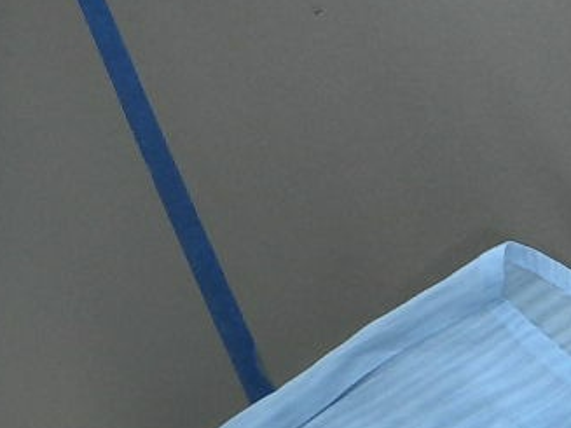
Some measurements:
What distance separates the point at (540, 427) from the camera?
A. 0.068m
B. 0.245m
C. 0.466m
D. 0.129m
B
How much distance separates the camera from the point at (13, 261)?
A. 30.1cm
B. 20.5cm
A
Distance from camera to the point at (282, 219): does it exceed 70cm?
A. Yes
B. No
B
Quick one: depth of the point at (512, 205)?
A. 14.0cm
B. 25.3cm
B
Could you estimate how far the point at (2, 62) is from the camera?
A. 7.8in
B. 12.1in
B
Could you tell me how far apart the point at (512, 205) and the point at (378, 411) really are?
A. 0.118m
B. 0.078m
B
